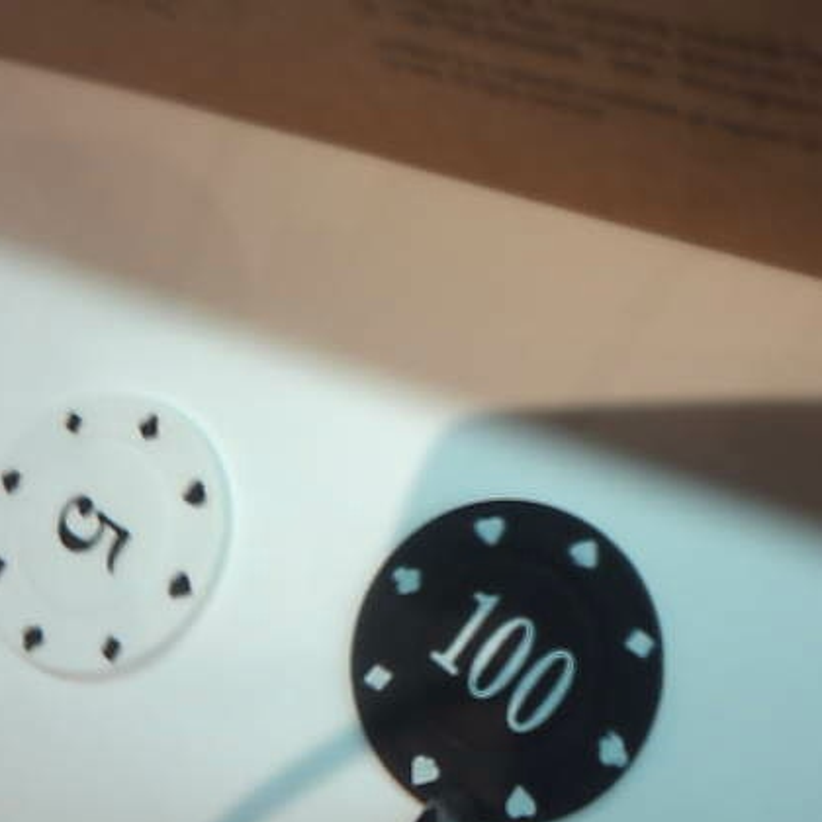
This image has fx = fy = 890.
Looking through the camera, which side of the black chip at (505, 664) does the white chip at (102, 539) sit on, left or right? left
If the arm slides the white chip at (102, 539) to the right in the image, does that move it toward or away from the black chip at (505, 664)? toward
